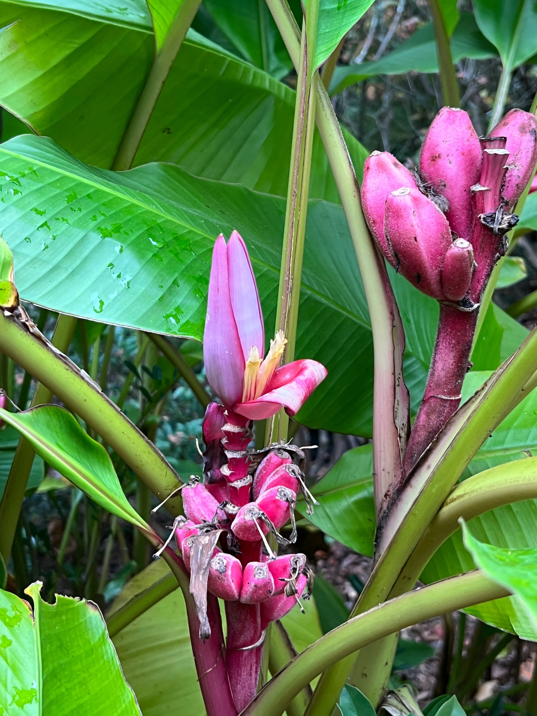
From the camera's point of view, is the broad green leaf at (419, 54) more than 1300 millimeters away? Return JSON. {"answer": false}
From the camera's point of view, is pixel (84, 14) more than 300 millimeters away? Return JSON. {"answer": true}
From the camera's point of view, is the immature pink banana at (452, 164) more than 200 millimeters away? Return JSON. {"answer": true}
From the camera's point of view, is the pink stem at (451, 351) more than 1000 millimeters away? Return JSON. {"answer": false}
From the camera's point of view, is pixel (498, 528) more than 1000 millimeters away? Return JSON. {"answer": false}
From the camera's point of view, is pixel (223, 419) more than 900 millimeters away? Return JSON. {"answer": false}
